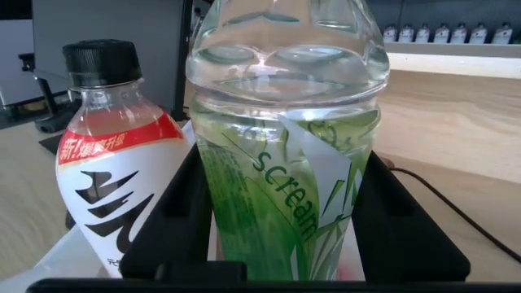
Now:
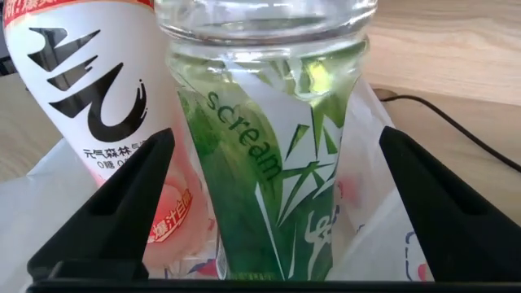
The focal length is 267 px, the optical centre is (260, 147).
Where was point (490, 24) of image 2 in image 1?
[475, 109]
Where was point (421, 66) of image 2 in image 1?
[415, 138]
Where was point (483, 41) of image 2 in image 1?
[470, 121]
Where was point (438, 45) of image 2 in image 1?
[430, 121]
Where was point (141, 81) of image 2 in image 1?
hidden
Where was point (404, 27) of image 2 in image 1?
[398, 104]
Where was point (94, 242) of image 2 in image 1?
on the gripper
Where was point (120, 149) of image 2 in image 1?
hidden
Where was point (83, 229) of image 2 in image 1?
on the gripper
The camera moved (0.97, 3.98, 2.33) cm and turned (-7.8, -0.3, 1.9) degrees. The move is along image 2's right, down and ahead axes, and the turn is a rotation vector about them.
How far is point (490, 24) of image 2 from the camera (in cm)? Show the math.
Match in image 1: (475, 109)
Lens distortion: small
With the camera's turn undone = (475, 109) rotated by (7.8, 0.3, -1.9) degrees = (482, 63)
Parallax in y = 63 - 24 = 39 px
Pixels from centre = 63 - 147 = -84 px
Depth = (focal length * move down - pixels from centre * move ahead) / parallax = (267 * 3.98 - (-84) * 2.33) / 39 = (1062.66 - (-195.72)) / 39 = 1258.38 / 39 = 32.3 cm
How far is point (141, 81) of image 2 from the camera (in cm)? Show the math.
Match in image 1: hidden, so can't triangulate
Depth ≈ 11.8 cm
